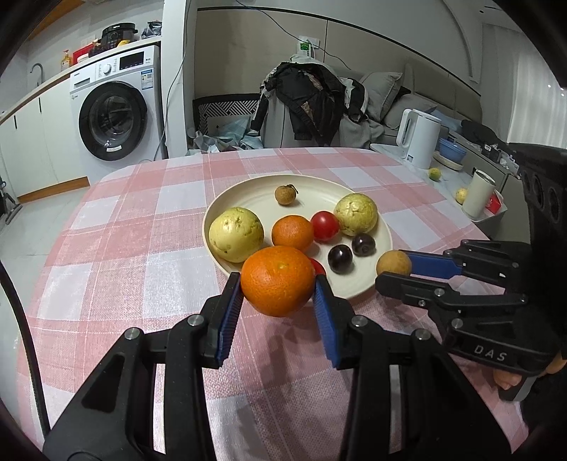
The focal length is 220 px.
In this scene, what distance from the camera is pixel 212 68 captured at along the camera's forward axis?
1.385 m

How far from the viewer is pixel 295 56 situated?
1.065 m

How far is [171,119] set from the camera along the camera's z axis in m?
1.068

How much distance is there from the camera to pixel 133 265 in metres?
0.186

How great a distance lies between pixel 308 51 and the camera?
1.455 m

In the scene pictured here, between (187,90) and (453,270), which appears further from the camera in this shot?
(187,90)

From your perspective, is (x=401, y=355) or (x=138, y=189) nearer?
(x=401, y=355)

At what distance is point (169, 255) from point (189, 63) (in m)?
1.482

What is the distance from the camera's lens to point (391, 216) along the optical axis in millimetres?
288

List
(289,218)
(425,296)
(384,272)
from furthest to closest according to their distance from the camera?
(289,218), (384,272), (425,296)

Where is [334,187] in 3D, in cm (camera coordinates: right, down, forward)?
(7.4, -4.6, 27.7)

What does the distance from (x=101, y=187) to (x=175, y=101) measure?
3.218 feet

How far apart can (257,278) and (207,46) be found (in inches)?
74.73

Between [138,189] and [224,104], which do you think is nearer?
[138,189]

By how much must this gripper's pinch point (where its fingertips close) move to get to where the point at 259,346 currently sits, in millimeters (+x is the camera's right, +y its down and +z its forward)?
(-14, 59, 13)

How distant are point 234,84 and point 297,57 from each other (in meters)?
0.701

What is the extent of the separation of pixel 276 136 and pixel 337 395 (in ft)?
4.217

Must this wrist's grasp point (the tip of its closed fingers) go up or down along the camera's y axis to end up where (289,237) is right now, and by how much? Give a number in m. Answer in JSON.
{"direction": "up", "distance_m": 0.022}

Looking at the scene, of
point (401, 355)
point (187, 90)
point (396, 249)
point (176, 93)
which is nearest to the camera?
point (401, 355)

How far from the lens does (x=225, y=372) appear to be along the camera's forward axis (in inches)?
4.90

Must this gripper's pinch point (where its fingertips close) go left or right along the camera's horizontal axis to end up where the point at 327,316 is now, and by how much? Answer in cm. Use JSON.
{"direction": "right", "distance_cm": 2.2}

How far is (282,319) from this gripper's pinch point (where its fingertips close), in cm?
5.5

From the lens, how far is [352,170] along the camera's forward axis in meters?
0.406

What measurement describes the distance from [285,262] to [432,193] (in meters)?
0.432

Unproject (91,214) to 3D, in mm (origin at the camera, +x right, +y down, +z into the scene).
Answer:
(-282, -12, 240)

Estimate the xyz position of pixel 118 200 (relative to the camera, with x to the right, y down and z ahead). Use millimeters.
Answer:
(-249, -34, 272)

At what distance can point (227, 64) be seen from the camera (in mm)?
1395
